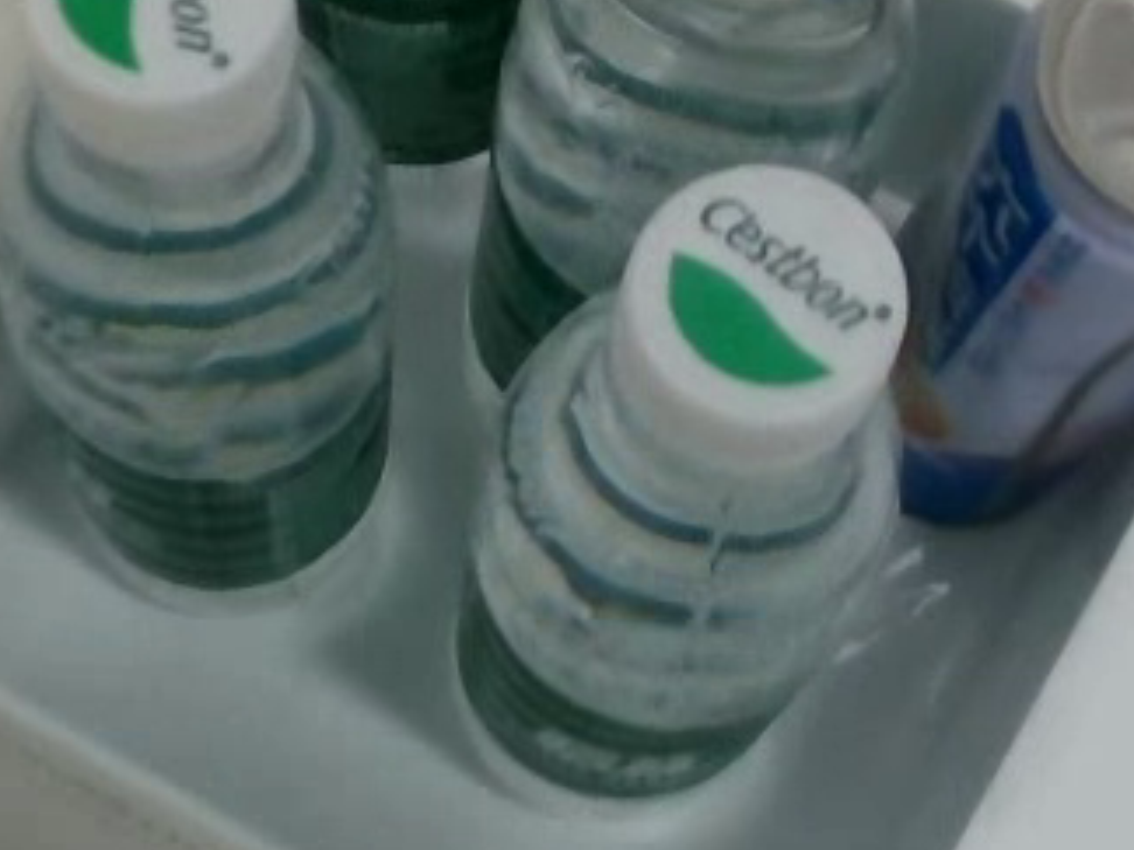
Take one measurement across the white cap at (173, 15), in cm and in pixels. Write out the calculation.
Actual size ≈ 3.0 cm
Edge pixels: (26, 15), (295, 15)
Size in the image = 295 - 26 = 269 px
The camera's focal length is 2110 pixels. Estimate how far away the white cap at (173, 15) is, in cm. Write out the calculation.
Distance = focal length * actual size / size in the image = 2110 * 3.0 / 269 = 23.5 cm
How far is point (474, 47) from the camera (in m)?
0.360
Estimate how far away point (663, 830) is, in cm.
40.5
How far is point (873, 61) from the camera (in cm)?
28.8
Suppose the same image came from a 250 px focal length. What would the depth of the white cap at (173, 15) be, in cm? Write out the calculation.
Distance = focal length * actual size / size in the image = 250 * 3.0 / 269 = 2.8 cm
